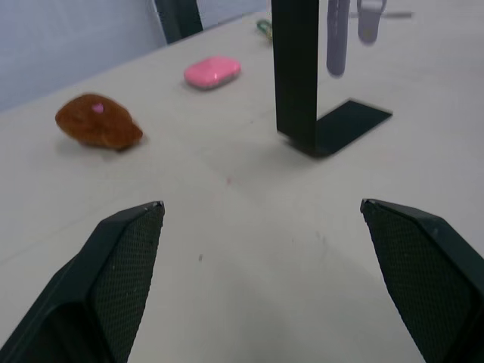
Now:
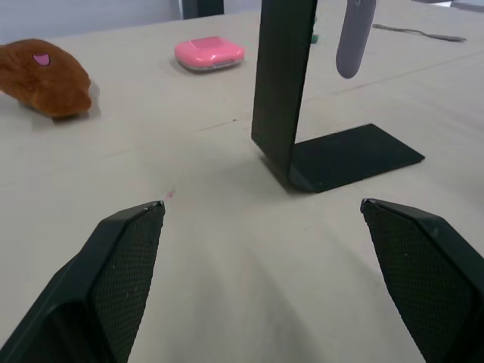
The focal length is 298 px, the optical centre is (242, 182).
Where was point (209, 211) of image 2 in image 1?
[260, 184]
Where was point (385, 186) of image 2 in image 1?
[372, 142]
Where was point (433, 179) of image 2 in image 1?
[404, 130]
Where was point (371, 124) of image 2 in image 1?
[350, 101]
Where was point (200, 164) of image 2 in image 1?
[241, 157]
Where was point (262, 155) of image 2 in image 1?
[285, 140]
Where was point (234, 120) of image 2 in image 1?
[252, 121]
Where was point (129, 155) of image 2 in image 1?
[187, 163]
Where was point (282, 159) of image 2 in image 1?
[302, 138]
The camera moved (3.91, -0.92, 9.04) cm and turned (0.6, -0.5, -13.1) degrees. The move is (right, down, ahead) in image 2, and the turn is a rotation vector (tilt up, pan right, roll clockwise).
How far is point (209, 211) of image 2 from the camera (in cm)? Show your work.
In image 1: (260, 184)
Lens distortion: small
Corrected for the turn = (260, 184) rotated by (-0.6, 0.5, 13.1) degrees = (261, 191)
Parallax in x = 261 − 209 = 52 px
Pixels from centre = 261 − 242 = 19 px
Depth = (focal length × move right − pixels from centre × move ahead) / parallax = (298 × 3.91 − 19 × 9.04) / 52 = (1165.18 − 171.76) / 52 = 993.42 / 52 = 19.1 cm
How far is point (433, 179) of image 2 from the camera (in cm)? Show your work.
In image 1: (404, 130)
Lens distortion: small
Corrected for the turn = (404, 130) rotated by (-0.6, 0.5, 13.1) degrees = (414, 171)
Parallax in x = 414 − 433 = -19 px
Pixels from centre = 414 − 242 = 172 px
Depth = (focal length × move right − pixels from centre × move ahead) / parallax = (298 × 3.91 − 172 × 9.04) / (-19) = (1165.18 − 1554.88) / (-19) = -389.7 / (-19) = 20.5 cm
